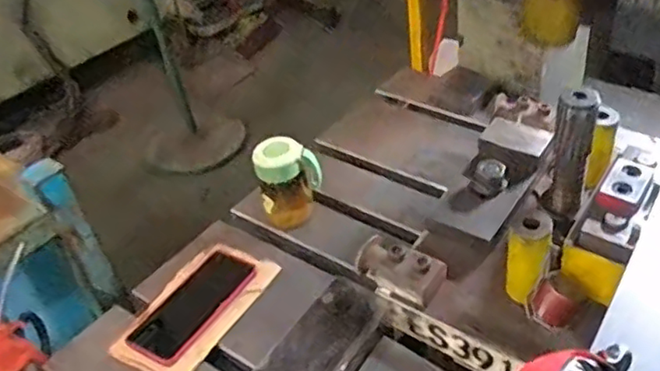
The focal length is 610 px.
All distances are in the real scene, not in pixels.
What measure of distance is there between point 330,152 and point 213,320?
375mm

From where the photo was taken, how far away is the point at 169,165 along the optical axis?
2.704 m

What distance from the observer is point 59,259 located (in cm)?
111.3

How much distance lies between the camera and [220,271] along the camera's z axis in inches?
35.29

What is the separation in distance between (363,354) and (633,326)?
0.269m

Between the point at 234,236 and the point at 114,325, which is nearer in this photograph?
the point at 114,325

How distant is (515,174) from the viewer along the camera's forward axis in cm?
71.6

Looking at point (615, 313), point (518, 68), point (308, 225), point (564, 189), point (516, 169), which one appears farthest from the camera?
point (518, 68)

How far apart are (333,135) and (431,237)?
0.505 m

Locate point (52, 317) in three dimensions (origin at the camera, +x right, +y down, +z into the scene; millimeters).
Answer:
(-466, 224, 1158)

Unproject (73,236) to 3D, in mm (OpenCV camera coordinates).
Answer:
(-416, 81, 1104)

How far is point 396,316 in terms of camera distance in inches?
25.45

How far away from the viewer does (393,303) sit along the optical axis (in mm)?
645

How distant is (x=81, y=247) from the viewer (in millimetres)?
1128

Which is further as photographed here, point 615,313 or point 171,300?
point 171,300

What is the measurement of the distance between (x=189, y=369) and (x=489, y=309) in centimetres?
36.9

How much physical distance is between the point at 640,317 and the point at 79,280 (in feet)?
3.158

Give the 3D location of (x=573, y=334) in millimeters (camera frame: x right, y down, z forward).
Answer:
(233, 142, 565)

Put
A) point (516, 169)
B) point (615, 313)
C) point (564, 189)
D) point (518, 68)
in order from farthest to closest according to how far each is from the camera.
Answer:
point (518, 68) > point (516, 169) > point (564, 189) > point (615, 313)

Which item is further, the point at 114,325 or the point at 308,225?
the point at 308,225

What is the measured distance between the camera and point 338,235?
93.6cm

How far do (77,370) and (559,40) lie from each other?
688 millimetres

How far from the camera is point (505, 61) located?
111.0 cm
